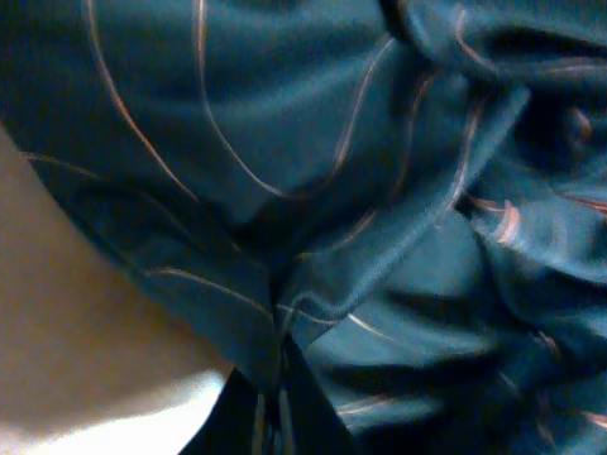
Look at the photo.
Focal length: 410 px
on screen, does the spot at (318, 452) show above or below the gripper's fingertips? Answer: Below
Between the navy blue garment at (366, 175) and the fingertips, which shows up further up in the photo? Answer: The navy blue garment at (366, 175)
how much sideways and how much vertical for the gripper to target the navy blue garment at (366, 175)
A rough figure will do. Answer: 23 mm to the right, 41 mm up
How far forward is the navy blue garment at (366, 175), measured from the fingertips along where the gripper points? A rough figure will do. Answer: Around 23 mm
